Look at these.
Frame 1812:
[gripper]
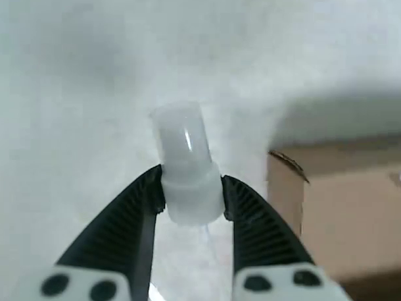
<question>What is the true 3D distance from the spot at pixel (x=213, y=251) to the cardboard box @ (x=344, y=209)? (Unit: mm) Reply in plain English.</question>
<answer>Taking depth into account, the spot at pixel (x=213, y=251) and the cardboard box @ (x=344, y=209) are 106 mm apart.</answer>
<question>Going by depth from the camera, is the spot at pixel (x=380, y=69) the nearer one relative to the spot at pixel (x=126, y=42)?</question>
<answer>No</answer>
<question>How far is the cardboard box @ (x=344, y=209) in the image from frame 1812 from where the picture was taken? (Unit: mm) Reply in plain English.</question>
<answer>Looking through the camera, the cardboard box @ (x=344, y=209) in the image from frame 1812 is about 228 mm away.</answer>
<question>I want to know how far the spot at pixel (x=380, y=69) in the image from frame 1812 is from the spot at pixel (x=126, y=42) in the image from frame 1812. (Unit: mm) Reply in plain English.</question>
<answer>The distance separating the spot at pixel (x=380, y=69) in the image from frame 1812 and the spot at pixel (x=126, y=42) in the image from frame 1812 is roughly 168 mm.</answer>
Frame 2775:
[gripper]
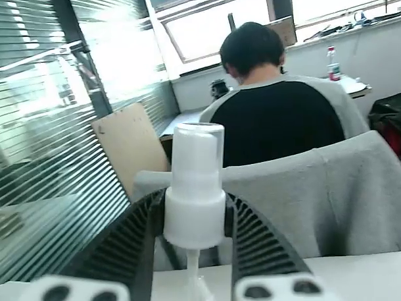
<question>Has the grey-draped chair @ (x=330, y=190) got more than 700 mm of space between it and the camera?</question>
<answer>No</answer>
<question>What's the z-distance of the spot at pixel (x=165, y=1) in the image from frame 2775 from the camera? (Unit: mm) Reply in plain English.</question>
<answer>The distance between the lens and the spot at pixel (x=165, y=1) in the image from frame 2775 is 2250 mm.</answer>
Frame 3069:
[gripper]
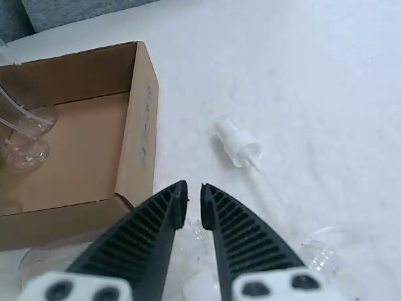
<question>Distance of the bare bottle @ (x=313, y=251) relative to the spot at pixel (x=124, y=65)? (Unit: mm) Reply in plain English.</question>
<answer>Straight-line distance, the spot at pixel (x=124, y=65) to the bare bottle @ (x=313, y=251): 239 mm.</answer>
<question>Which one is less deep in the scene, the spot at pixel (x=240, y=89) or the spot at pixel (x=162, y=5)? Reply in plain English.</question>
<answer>Comparing how far the spot at pixel (x=240, y=89) and the spot at pixel (x=162, y=5) are from the camera, the nearer is the spot at pixel (x=240, y=89).</answer>
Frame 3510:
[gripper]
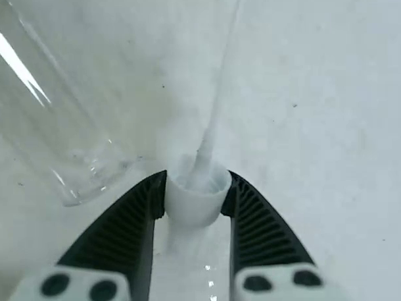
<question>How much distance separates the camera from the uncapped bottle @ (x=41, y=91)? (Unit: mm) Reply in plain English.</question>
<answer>Measured from the camera, the uncapped bottle @ (x=41, y=91) is 147 mm away.</answer>
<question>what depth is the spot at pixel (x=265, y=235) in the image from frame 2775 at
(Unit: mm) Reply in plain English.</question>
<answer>Relative to the camera, the spot at pixel (x=265, y=235) in the image from frame 2775 sits at a depth of 98 mm.</answer>
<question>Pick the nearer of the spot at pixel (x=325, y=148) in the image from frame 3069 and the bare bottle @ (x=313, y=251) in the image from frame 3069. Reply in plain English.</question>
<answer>Measured from the camera, the closer of the spot at pixel (x=325, y=148) in the image from frame 3069 and the bare bottle @ (x=313, y=251) in the image from frame 3069 is the bare bottle @ (x=313, y=251) in the image from frame 3069.</answer>
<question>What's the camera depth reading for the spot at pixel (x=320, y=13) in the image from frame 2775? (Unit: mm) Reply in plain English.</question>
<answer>The estimated depth of the spot at pixel (x=320, y=13) in the image from frame 2775 from the camera is 2158 mm.</answer>
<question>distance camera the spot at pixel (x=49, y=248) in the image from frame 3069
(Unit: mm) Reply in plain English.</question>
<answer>The spot at pixel (x=49, y=248) in the image from frame 3069 lies at roughly 224 mm from the camera.</answer>
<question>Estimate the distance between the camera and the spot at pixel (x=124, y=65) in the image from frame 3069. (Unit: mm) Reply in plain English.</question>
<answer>Measured from the camera, the spot at pixel (x=124, y=65) in the image from frame 3069 is 302 mm away.</answer>
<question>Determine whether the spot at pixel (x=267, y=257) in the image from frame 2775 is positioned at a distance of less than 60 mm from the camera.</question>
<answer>No</answer>
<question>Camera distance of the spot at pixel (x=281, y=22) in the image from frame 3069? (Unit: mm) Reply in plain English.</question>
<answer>Looking through the camera, the spot at pixel (x=281, y=22) in the image from frame 3069 is about 357 mm away.</answer>
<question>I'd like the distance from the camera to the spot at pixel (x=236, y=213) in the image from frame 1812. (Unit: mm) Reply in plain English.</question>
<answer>The spot at pixel (x=236, y=213) in the image from frame 1812 sits 111 mm from the camera.</answer>
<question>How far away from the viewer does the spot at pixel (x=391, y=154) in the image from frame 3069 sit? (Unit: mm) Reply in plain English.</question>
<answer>The spot at pixel (x=391, y=154) in the image from frame 3069 has a depth from the camera of 228 mm.</answer>
